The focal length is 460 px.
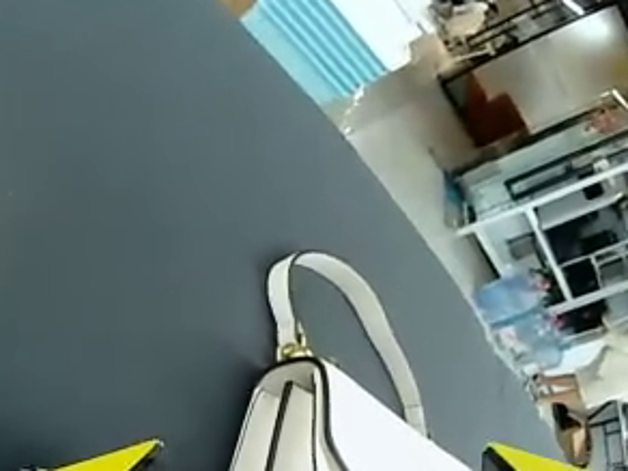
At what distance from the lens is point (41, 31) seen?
0.207 m

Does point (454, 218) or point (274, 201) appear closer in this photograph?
point (274, 201)

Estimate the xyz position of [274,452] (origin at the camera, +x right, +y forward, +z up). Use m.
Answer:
(-0.018, 0.182, -0.094)

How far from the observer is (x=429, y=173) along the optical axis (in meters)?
3.475

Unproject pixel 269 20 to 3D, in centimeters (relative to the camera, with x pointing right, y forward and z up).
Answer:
(-16.4, 156.4, 80.8)

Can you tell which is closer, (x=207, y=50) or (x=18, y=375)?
(x=18, y=375)

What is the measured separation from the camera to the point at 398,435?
0.229 metres

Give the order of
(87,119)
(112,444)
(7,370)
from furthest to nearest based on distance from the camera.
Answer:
(87,119), (112,444), (7,370)

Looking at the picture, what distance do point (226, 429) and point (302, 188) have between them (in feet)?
0.649

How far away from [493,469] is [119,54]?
0.284 meters

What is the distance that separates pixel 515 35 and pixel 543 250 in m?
2.895

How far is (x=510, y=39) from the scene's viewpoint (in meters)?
4.772

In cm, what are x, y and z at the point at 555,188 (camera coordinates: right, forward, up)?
(174.9, 298.1, 38.9)

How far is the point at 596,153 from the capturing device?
288.9 cm

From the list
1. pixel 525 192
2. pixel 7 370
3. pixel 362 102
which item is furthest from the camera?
pixel 525 192

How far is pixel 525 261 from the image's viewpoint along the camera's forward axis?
381.3 cm

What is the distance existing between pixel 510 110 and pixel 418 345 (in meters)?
5.002

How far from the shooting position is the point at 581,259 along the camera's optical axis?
140.13 inches

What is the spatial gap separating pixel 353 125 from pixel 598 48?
4068 mm

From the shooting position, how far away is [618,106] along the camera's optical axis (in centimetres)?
284.6

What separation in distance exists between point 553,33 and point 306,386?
5815mm

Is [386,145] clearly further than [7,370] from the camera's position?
Yes

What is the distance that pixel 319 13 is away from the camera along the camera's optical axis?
1495 millimetres
